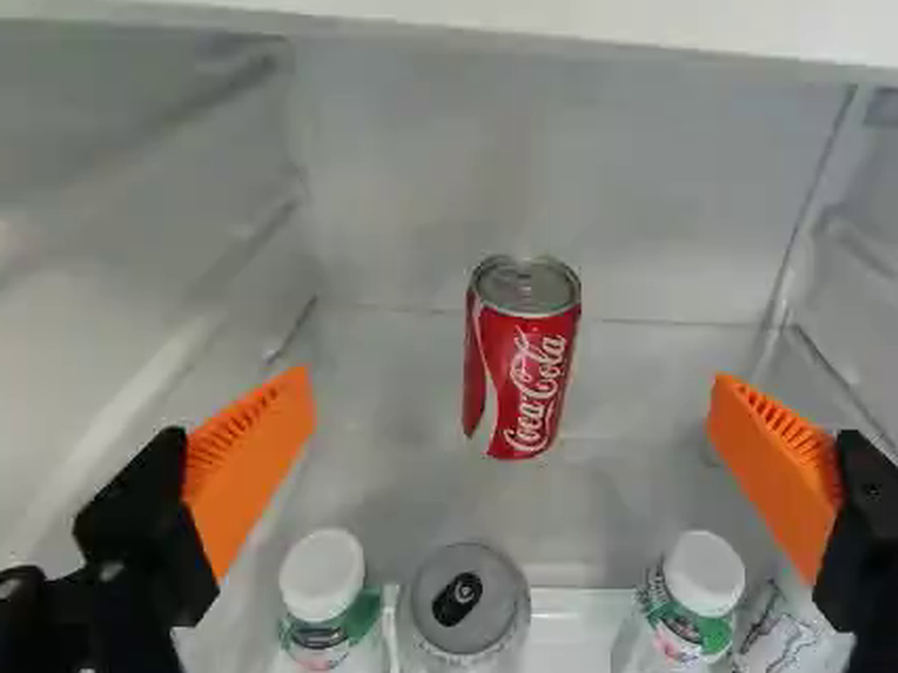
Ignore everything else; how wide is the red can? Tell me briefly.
Something like 5.8 centimetres.

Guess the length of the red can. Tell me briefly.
11.1 centimetres end to end.

